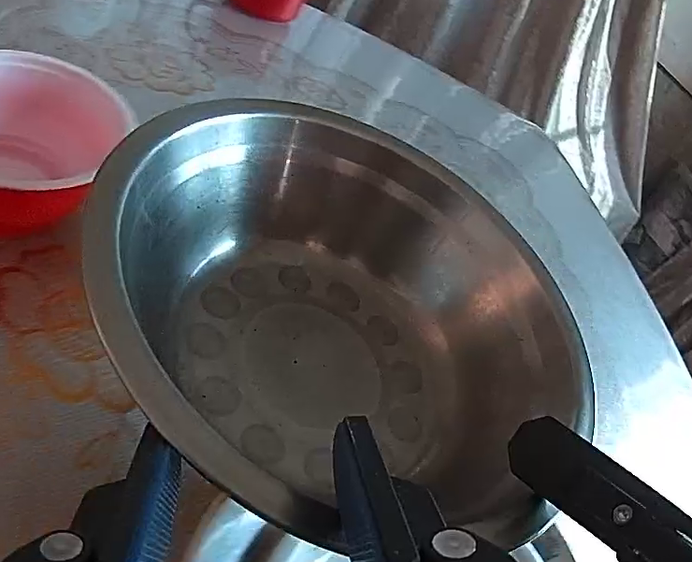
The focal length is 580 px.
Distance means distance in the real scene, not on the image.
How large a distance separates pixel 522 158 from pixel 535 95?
3.608ft

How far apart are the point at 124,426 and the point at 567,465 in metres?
0.163

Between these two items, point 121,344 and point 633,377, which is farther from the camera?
point 633,377

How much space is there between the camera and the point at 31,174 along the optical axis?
264 millimetres

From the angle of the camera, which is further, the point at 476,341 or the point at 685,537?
the point at 476,341

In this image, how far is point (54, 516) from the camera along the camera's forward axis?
0.171 m

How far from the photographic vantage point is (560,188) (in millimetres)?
736

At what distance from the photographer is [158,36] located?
449mm

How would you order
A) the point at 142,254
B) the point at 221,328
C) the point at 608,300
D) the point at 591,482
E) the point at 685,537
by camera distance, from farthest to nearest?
1. the point at 608,300
2. the point at 221,328
3. the point at 142,254
4. the point at 591,482
5. the point at 685,537

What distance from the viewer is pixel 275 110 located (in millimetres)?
197

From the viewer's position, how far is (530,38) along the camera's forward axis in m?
1.618

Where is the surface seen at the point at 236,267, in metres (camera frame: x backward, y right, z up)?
(-0.198, -0.038, 0.005)

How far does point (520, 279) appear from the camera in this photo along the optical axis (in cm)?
21.7

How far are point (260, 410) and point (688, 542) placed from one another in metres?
0.126

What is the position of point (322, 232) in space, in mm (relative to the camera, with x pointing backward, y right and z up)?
(-219, -9, 18)

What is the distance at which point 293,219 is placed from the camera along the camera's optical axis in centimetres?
21.3

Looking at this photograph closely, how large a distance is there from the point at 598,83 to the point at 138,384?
199.1cm

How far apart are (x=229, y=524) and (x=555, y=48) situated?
5.824 feet

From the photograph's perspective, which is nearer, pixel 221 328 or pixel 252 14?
pixel 221 328

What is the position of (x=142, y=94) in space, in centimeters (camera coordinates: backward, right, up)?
(-37.6, -14.1, 13.4)

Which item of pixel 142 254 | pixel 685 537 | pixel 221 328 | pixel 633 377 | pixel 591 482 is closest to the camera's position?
pixel 685 537

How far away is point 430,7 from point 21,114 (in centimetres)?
162.9

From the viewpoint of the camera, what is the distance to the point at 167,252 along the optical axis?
0.173m
